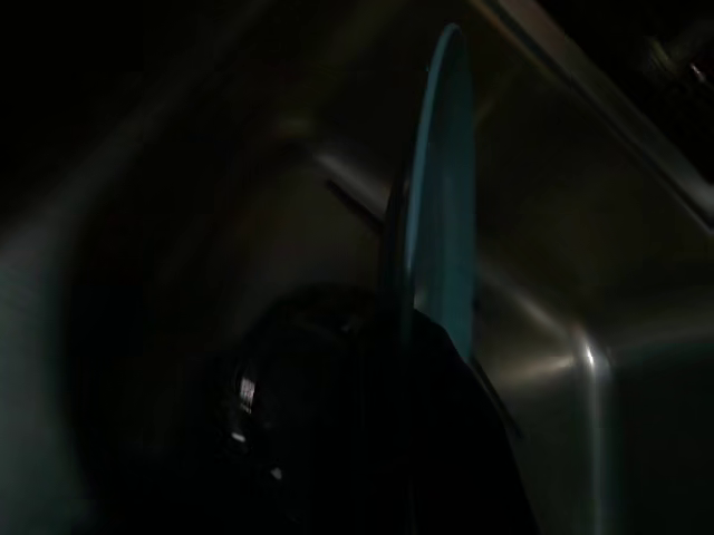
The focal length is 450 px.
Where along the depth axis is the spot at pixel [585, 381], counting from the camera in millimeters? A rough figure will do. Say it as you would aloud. Four hundred thirteen millimetres.
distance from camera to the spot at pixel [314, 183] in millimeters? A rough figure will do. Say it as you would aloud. Three hundred twenty millimetres.
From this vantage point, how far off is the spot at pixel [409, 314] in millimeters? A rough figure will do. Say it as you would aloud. Ninety-five millimetres.
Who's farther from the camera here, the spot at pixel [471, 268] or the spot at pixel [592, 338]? The spot at pixel [592, 338].
